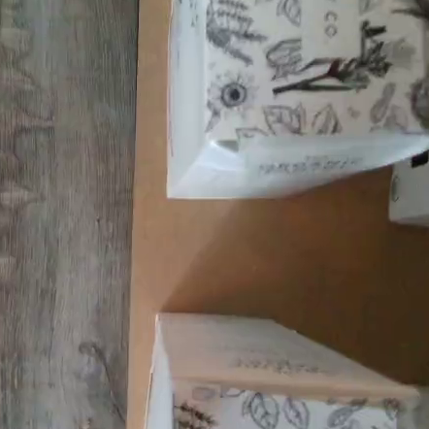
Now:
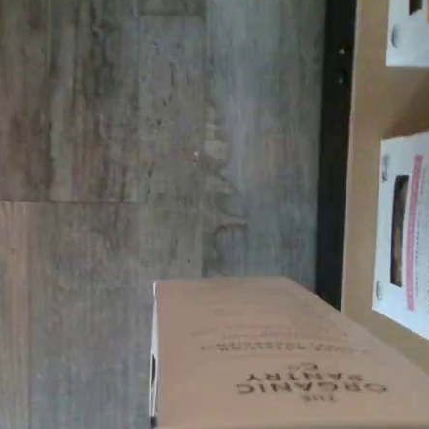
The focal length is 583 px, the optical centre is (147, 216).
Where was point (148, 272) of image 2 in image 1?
out of view
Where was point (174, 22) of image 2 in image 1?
out of view
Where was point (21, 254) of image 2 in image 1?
out of view
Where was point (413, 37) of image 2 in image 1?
out of view
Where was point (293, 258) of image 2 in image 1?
[109, 168]
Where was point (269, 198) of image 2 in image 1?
[79, 96]
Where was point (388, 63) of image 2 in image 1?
out of view
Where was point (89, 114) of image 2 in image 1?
out of view
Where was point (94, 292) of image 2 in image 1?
out of view
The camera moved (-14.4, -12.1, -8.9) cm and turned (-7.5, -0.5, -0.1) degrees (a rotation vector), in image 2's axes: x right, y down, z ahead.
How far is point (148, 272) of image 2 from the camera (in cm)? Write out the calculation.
Same point in image 1: out of view, so can't triangulate
Estimated depth ~ 48.1 cm
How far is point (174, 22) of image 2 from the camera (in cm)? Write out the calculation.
Same point in image 1: out of view, so can't triangulate
Estimated depth ~ 46.9 cm
